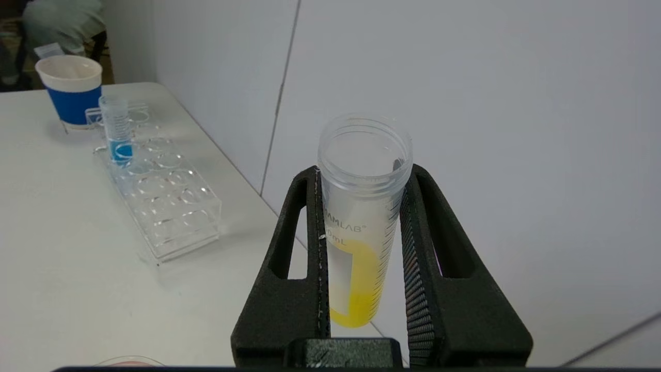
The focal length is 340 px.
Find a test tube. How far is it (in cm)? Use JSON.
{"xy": [113, 105], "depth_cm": 43.1}
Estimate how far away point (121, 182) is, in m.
0.480
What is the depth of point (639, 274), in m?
0.215
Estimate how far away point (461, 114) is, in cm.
26.9
